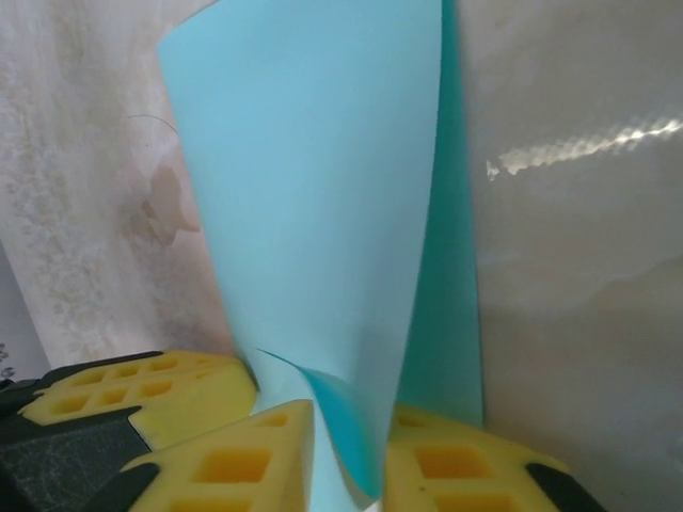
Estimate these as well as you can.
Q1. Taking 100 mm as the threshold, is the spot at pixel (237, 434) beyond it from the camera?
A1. no

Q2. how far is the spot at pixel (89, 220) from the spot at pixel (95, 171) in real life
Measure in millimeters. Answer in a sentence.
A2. The real-world distance between the spot at pixel (95, 171) and the spot at pixel (89, 220) is approximately 42 mm.

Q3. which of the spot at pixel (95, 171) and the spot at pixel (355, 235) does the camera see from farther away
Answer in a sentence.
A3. For the spot at pixel (95, 171) versus the spot at pixel (355, 235), the deeper object is the spot at pixel (95, 171).

